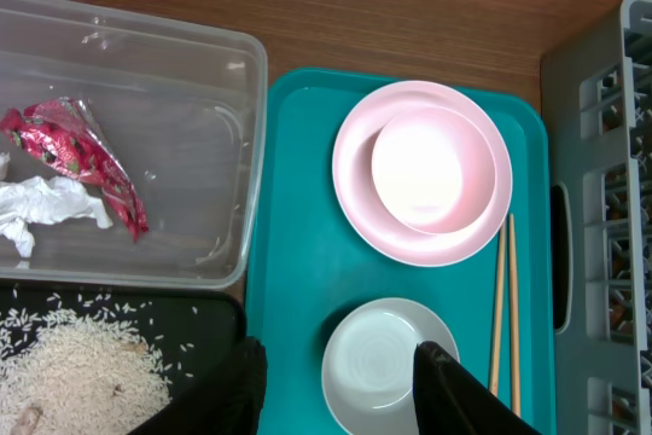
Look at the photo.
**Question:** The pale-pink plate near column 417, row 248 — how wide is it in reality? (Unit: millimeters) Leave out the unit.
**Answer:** 181

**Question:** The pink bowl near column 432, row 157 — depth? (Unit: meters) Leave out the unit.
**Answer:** 0.399

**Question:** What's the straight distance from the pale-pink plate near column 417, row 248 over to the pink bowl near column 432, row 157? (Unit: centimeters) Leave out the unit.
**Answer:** 9.5

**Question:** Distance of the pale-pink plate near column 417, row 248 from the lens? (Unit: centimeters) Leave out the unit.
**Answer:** 37.9

